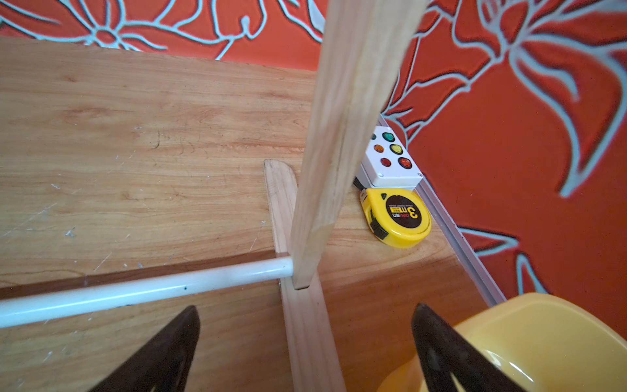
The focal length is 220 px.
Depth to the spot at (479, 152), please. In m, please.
0.282 m
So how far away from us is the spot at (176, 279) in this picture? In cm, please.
13.8 cm
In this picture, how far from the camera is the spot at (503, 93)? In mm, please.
251 mm
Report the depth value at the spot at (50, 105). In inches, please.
9.2 in
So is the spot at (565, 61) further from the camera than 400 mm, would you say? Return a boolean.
false
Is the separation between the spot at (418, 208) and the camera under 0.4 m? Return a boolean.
true
